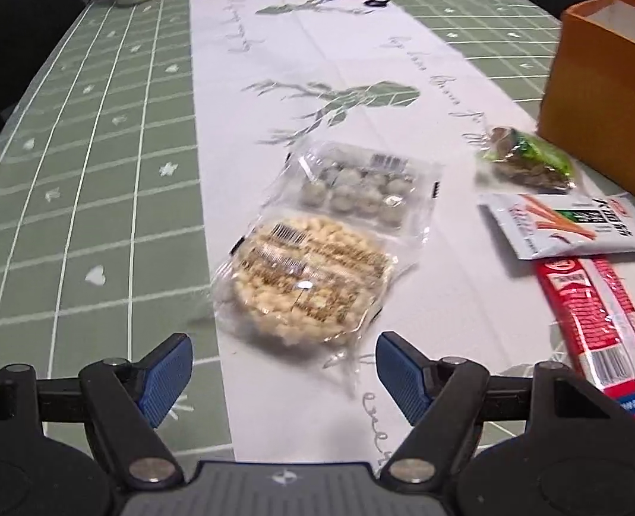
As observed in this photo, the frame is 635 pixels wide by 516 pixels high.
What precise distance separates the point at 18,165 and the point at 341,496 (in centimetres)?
41.0

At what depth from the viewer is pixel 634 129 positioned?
26.4cm

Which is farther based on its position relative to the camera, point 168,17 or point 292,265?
point 168,17

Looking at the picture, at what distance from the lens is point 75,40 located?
54.4 centimetres

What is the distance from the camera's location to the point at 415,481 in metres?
0.057

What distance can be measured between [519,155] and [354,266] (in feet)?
0.520

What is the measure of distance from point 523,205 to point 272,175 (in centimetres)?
17.3

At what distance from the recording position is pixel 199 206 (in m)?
0.288

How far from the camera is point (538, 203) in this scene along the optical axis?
26.5cm

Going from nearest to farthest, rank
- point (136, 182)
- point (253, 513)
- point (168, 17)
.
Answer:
point (253, 513)
point (136, 182)
point (168, 17)

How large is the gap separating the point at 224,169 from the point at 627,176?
1.057ft

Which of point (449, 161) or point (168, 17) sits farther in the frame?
point (168, 17)

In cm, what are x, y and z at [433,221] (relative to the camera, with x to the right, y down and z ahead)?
(7.4, -2.3, 27.5)

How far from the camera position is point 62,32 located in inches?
24.05

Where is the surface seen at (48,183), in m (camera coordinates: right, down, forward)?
(-0.220, -0.059, 0.311)

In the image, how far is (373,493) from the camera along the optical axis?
54 mm

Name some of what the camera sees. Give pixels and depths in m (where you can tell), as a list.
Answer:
- clear-wrapped puffed rice cake (312, 279)
- counter (92, 172): 0.319 m

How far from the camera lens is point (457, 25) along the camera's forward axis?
51.2 centimetres
